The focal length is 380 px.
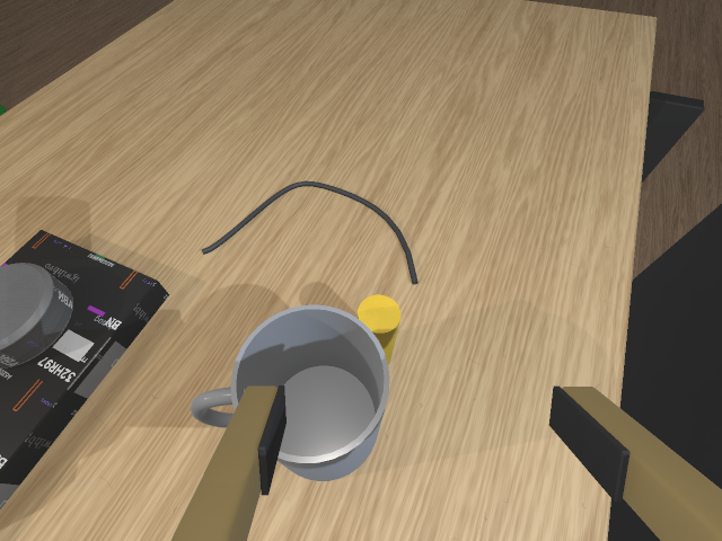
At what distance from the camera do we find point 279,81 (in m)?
0.56

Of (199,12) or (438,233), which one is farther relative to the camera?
(199,12)

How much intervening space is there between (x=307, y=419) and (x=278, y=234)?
192mm

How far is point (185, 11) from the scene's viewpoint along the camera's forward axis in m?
0.69

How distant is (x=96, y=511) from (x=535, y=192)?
49.1cm

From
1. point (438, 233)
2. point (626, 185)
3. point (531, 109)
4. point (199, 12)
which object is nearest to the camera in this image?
point (438, 233)

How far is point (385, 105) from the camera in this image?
520 millimetres

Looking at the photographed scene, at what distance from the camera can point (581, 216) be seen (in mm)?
412

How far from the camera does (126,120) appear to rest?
0.51 m

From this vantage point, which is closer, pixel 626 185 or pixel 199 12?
pixel 626 185

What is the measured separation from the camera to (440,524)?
0.26 meters

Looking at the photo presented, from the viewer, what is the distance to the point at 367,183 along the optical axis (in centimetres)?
43.8

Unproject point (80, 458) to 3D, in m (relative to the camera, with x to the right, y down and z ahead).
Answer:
(-0.217, 0.145, 0.272)

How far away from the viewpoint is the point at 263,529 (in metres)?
0.25

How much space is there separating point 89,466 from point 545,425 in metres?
0.35

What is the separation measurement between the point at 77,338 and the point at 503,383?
354 mm

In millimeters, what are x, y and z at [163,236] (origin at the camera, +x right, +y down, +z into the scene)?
(-216, -38, 392)
